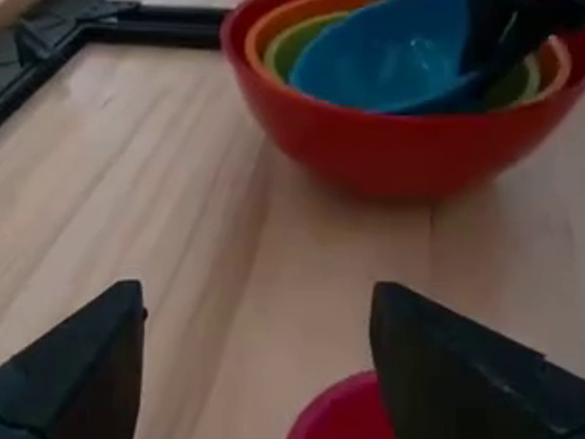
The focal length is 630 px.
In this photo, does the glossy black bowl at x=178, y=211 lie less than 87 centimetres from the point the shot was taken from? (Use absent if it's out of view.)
absent
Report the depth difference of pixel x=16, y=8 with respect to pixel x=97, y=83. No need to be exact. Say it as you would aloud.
twelve centimetres
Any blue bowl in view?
yes
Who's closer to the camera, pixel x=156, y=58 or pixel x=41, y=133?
pixel x=41, y=133
